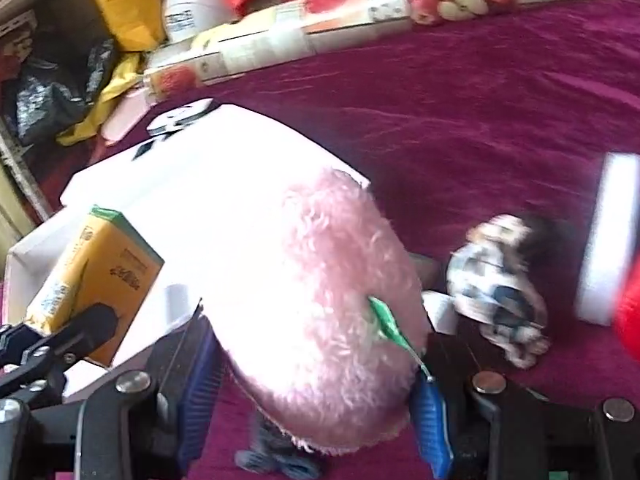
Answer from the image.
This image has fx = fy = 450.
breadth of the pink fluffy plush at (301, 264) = 4.4 centimetres
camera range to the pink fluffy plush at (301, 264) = 8.7 centimetres
